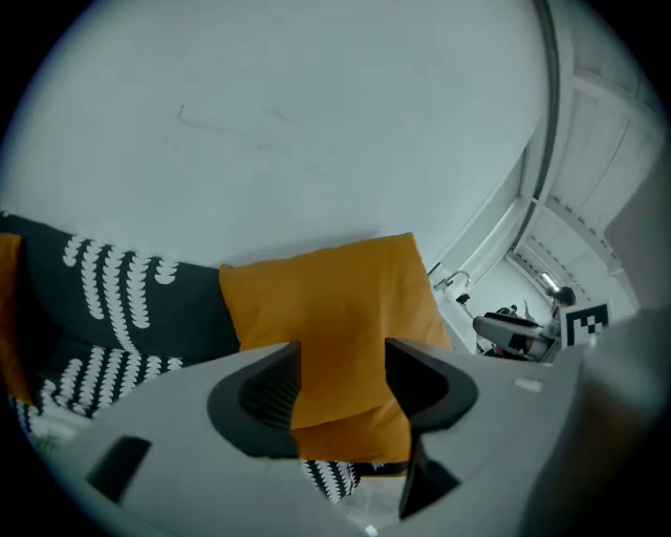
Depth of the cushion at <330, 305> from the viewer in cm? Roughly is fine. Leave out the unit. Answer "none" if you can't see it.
25
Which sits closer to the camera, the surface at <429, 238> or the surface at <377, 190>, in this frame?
surface at <377, 190>
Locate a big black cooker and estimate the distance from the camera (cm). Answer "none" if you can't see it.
none
